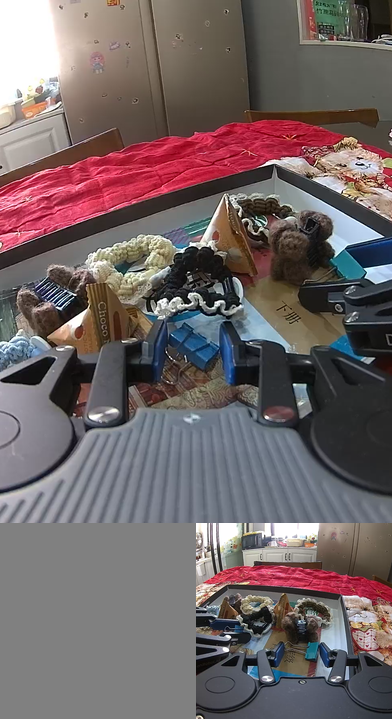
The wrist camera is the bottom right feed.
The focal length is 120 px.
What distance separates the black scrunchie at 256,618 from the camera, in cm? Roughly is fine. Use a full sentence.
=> From where the picture was taken, the black scrunchie at 256,618 is about 21 centimeters away.
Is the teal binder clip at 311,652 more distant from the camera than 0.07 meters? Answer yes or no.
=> Yes
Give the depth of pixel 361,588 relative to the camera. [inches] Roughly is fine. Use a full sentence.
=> Relative to the camera, pixel 361,588 sits at a depth of 14 inches.
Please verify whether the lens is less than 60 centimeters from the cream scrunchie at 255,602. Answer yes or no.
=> Yes
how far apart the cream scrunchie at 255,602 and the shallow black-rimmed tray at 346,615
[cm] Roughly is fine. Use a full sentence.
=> The distance separating the cream scrunchie at 255,602 and the shallow black-rimmed tray at 346,615 is roughly 19 centimeters.
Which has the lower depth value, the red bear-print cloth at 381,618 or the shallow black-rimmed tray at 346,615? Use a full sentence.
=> Of the red bear-print cloth at 381,618 and the shallow black-rimmed tray at 346,615, the lower depth value goes to the shallow black-rimmed tray.
